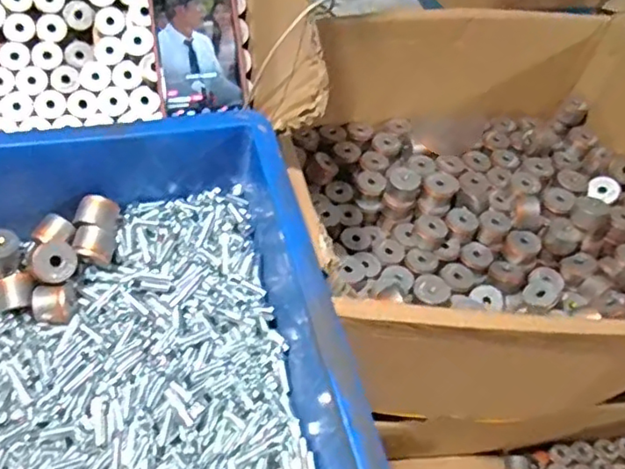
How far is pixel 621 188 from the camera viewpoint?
2.399ft

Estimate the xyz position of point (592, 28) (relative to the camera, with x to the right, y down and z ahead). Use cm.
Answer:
(33.3, -24.7, 74.5)

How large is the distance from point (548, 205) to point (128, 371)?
1.688ft

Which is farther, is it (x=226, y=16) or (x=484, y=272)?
(x=484, y=272)

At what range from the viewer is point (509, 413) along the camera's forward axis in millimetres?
550

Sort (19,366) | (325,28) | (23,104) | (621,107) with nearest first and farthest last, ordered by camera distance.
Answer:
(19,366), (23,104), (325,28), (621,107)

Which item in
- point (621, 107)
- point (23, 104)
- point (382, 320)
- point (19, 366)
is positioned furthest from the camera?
point (621, 107)

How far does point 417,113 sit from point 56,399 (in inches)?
23.53

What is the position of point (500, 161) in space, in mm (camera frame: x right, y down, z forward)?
(231, -91, 761)

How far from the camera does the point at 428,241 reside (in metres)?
0.667

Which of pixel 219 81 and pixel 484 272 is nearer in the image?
pixel 219 81

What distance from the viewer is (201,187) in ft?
1.475

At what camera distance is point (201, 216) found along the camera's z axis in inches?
16.99

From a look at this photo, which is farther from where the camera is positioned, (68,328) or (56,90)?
(56,90)

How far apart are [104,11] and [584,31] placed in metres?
0.561

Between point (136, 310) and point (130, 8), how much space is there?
30.2 centimetres

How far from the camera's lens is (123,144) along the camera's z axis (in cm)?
39.2

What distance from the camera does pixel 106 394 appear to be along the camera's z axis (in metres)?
0.365

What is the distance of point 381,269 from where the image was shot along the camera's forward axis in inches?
25.51

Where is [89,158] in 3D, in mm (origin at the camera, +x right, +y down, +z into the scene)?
(-154, -52, 392)

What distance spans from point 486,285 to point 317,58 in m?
0.363

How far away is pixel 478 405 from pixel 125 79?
433mm

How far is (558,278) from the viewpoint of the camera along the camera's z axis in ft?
2.229
